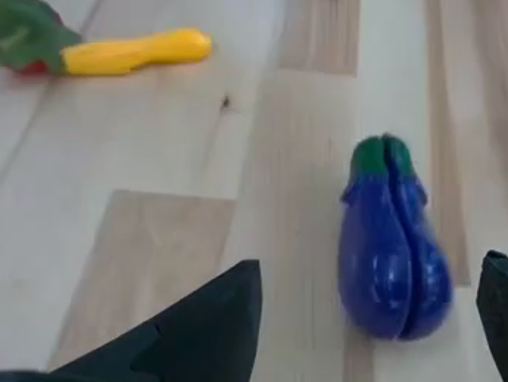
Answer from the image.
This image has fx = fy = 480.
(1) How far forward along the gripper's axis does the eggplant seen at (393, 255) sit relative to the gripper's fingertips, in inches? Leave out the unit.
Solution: 1.0
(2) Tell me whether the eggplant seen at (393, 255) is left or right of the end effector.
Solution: right
